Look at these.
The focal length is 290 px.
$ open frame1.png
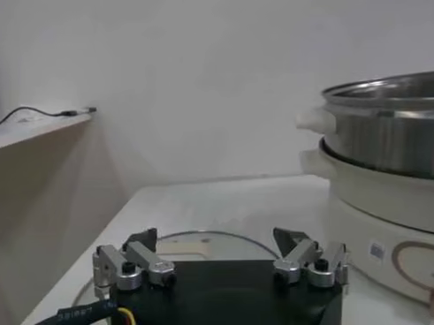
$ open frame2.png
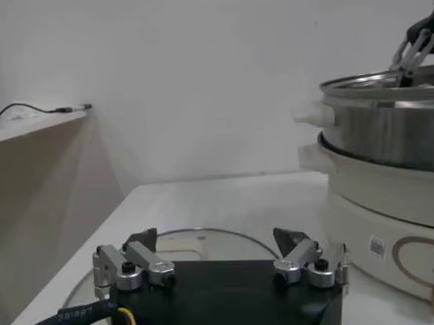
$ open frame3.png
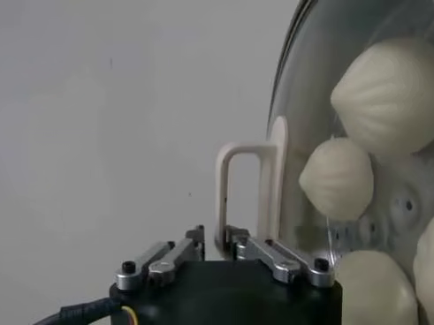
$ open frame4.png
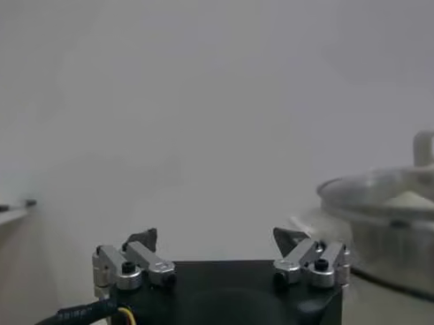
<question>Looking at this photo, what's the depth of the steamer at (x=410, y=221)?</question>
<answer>23.4 centimetres.</answer>
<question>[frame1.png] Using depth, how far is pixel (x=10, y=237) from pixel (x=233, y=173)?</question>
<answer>70.2 centimetres.</answer>
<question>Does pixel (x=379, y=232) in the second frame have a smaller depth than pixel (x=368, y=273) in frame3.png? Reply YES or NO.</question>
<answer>NO.</answer>
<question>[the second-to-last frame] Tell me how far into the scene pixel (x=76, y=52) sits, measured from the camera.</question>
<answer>47.3 centimetres.</answer>
